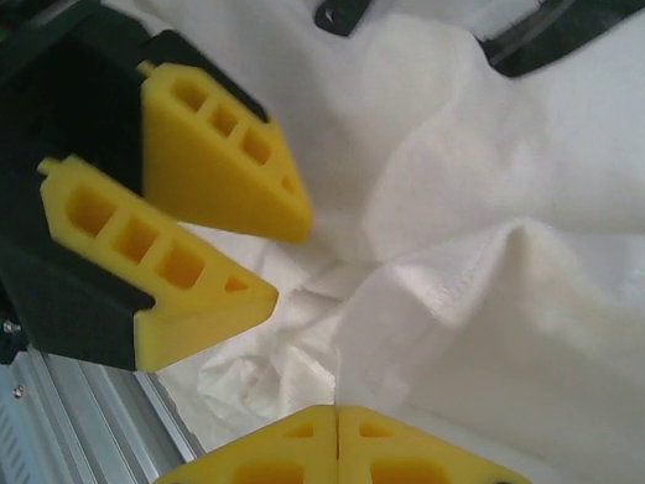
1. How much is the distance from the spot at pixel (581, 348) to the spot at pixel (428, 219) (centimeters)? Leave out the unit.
5.8
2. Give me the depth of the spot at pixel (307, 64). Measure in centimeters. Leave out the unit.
19.4
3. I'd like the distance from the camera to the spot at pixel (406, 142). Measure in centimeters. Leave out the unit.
15.7
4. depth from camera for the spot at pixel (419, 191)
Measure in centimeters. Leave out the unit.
15.8
